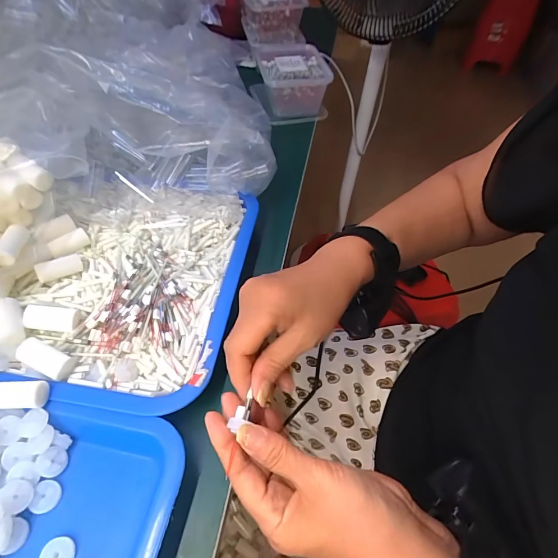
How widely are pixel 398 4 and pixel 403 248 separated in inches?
29.40

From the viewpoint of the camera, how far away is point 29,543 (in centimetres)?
24.3

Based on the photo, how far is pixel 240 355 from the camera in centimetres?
24.8

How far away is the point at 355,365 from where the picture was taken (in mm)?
474

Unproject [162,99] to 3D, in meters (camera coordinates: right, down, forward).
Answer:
(-0.129, -0.198, 0.390)

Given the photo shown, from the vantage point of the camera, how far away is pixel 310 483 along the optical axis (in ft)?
0.696

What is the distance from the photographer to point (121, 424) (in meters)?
0.271

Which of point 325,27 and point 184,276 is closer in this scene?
point 184,276

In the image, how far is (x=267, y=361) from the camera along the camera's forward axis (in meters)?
0.259

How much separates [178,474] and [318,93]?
610 millimetres

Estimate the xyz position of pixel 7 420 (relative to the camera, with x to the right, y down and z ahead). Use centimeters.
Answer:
(-20.8, 10.8, 26.7)

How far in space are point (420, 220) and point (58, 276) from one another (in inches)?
14.36

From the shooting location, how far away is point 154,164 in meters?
0.405

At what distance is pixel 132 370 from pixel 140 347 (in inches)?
0.85

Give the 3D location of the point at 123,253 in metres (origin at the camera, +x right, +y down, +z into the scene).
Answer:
(-0.166, -0.027, 0.375)

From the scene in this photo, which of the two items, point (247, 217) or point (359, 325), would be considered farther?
point (247, 217)

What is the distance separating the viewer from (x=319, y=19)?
2.753ft

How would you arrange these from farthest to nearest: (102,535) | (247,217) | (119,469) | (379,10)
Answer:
(379,10)
(247,217)
(119,469)
(102,535)

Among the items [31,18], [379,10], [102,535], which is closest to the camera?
[102,535]

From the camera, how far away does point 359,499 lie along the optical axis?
0.676 ft

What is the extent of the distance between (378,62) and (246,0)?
0.328 m

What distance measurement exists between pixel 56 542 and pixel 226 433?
0.138 m

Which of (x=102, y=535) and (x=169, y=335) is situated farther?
(x=169, y=335)
